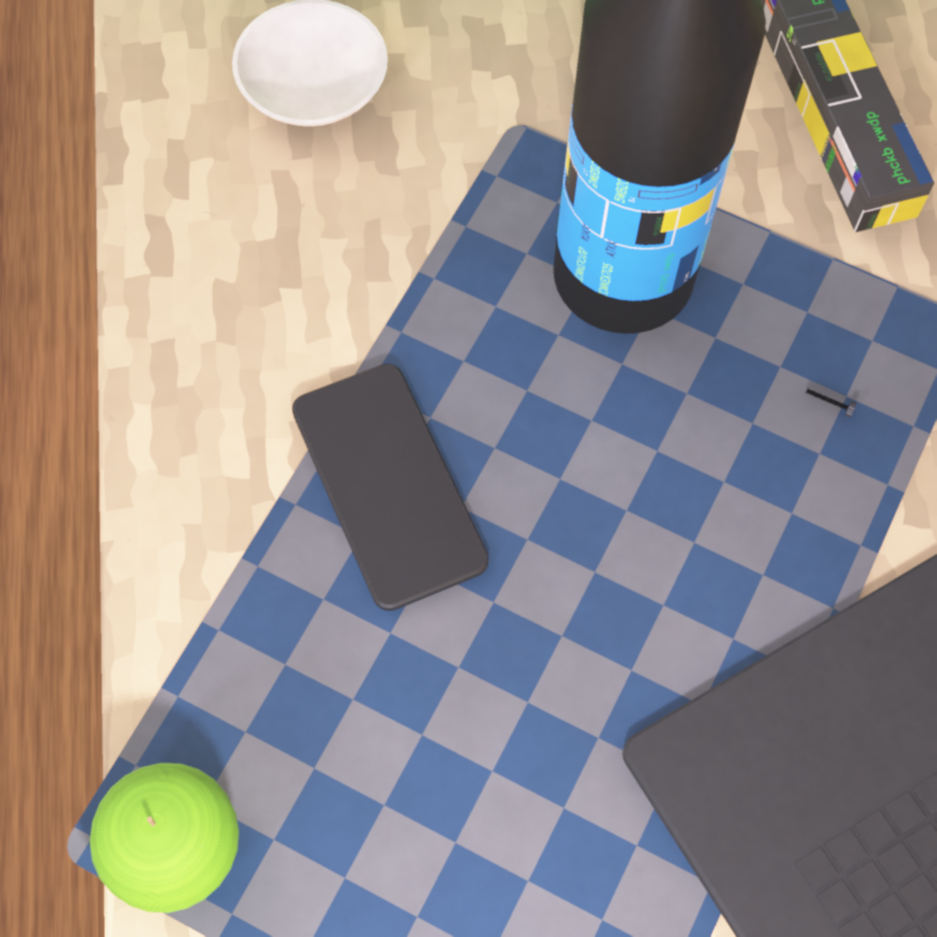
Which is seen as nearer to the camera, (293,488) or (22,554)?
(293,488)

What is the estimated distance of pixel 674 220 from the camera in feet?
2.71

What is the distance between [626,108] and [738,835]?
37.5 cm

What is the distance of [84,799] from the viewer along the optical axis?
1.58 metres

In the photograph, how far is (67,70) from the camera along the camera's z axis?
196.0 cm

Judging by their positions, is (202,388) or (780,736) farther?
(202,388)

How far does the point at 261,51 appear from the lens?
3.304 ft

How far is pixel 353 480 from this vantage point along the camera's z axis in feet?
2.90

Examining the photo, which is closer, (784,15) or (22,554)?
(784,15)

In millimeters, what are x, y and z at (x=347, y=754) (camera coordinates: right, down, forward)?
(-65, 154, 829)

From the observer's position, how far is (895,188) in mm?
936

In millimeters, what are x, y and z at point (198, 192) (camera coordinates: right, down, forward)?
(-171, -175, 975)

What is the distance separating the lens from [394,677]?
0.85 metres

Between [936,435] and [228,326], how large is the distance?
429 mm

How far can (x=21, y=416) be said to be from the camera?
1.76 meters

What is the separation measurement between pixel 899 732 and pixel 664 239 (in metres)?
0.29

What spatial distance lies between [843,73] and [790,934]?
526 mm
